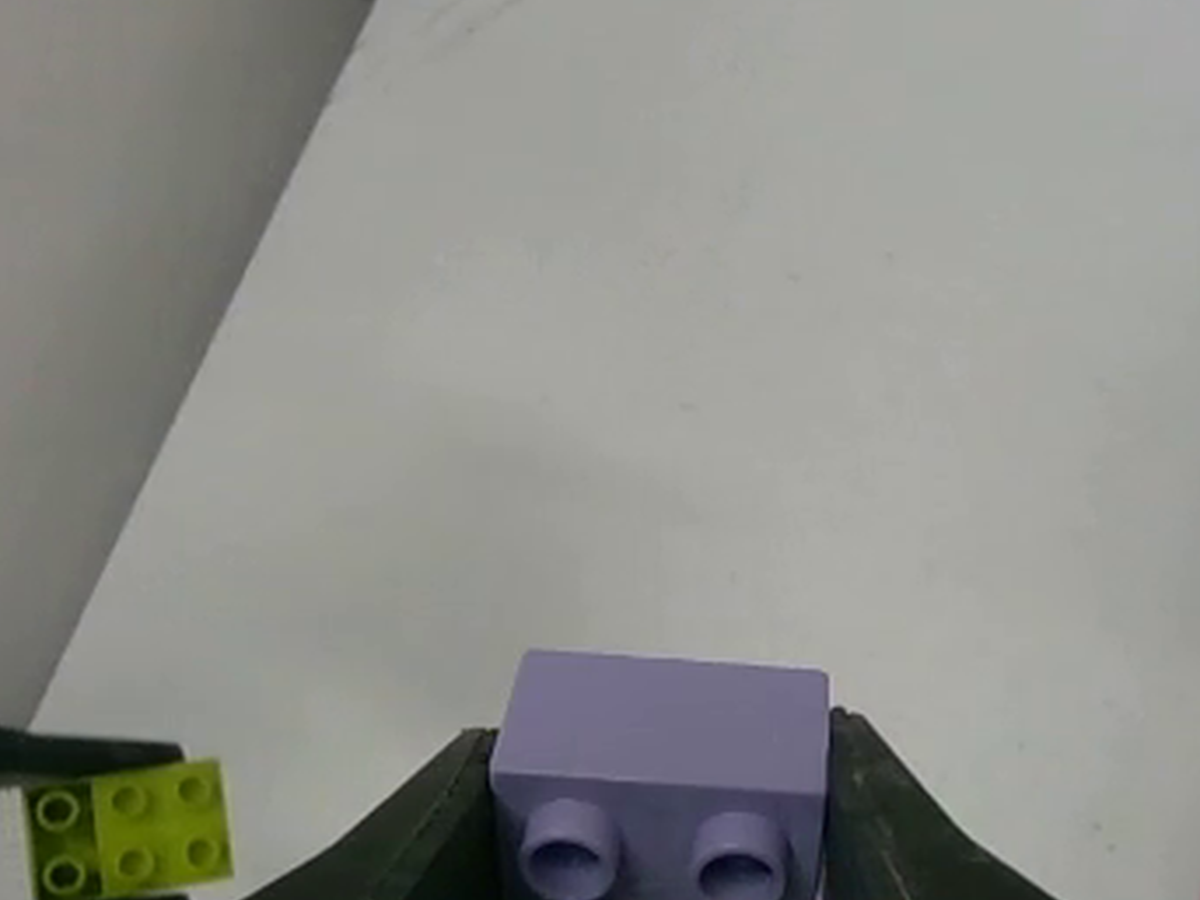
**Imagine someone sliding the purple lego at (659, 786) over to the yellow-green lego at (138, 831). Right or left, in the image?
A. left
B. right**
A

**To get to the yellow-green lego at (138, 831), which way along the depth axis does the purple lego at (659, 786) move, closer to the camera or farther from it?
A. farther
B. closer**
A

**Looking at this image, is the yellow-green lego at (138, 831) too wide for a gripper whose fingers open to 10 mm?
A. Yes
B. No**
A

